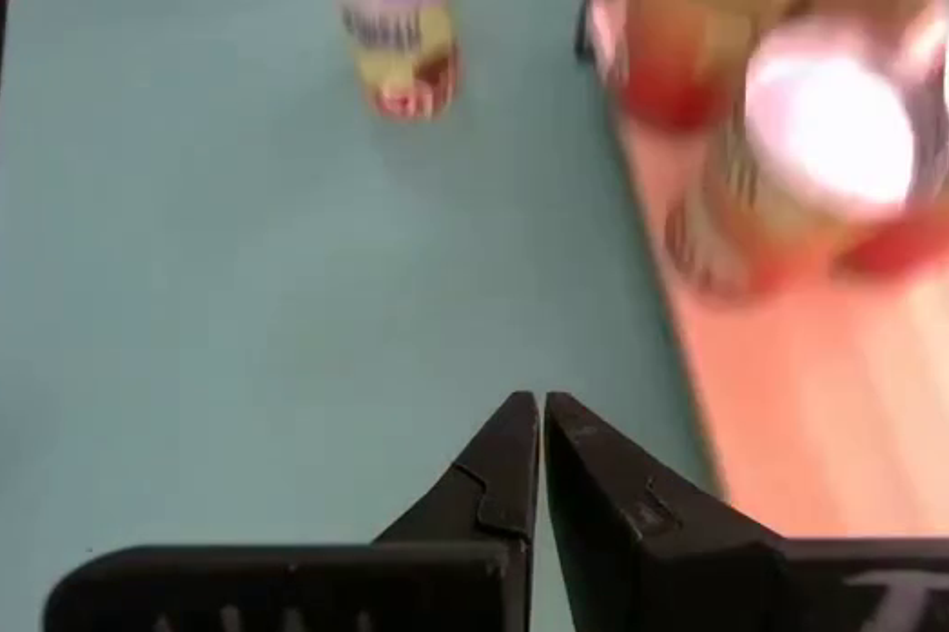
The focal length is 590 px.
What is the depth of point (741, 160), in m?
0.192
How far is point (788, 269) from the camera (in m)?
0.225
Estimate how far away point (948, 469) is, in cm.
25.4
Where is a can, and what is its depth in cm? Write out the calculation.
Position in the image: (400, 29)
Edges: (354, 59), (456, 59)
Size in pixels = 456 - 354 = 102 px
Real size ~ 5.5 cm
Distance = focal length * real size / size in pixels = 590 * 5.5 / 102 = 31.8 cm
